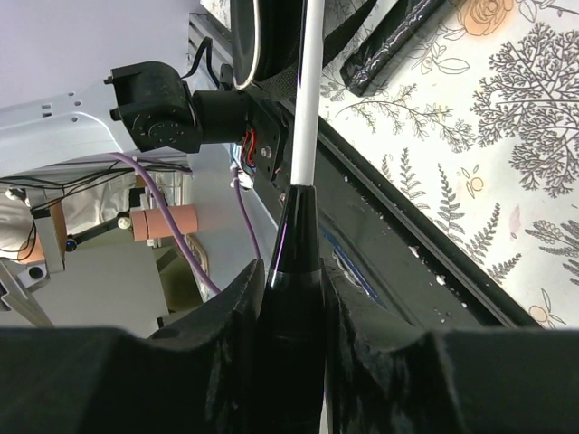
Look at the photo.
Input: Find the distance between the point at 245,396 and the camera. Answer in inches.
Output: 3.4 in.
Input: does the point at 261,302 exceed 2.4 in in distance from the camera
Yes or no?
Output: Yes.
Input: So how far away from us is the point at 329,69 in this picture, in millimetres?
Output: 296 mm.
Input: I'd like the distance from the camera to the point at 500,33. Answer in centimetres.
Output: 17.3 cm.
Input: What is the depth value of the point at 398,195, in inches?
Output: 9.8 in.
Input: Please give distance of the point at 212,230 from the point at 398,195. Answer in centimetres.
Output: 49.7 cm.
